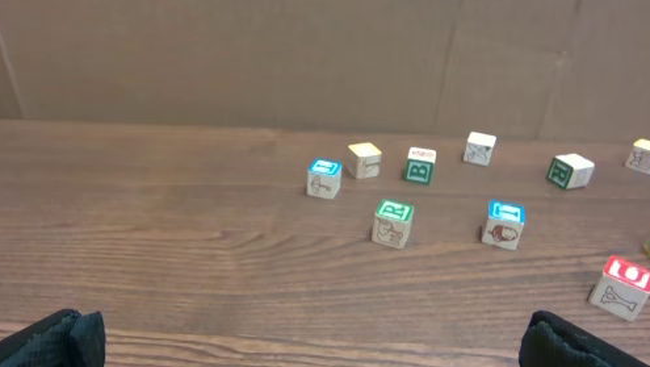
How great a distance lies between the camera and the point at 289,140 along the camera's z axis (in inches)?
23.20

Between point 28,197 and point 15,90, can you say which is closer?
point 28,197

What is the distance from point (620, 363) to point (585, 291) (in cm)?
33.6

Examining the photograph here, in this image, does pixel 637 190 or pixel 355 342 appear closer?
pixel 355 342

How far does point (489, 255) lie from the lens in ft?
1.285

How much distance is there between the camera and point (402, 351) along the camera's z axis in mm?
295

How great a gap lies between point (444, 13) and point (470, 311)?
38.8cm

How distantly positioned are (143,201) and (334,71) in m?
0.316

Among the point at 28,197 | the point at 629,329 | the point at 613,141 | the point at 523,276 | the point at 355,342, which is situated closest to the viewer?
the point at 355,342

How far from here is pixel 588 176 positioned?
507mm

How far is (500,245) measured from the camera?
404 mm

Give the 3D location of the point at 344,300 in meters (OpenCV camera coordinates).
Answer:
(0.015, 0.091, 0.333)

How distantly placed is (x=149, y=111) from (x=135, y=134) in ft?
0.276

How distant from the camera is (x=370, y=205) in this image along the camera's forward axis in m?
0.453

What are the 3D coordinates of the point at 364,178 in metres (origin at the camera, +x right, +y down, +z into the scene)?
(0.045, -0.006, 0.504)

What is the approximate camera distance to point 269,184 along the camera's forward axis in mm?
481

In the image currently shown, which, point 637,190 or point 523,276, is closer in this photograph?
point 523,276

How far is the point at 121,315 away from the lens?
305mm

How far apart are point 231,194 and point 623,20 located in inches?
20.89

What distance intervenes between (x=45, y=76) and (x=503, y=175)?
2.233 feet

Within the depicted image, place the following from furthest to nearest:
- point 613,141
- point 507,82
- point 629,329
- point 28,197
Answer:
point 613,141, point 507,82, point 28,197, point 629,329

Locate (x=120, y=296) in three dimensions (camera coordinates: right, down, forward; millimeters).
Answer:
(-160, 88, 320)

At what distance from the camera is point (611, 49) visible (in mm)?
575
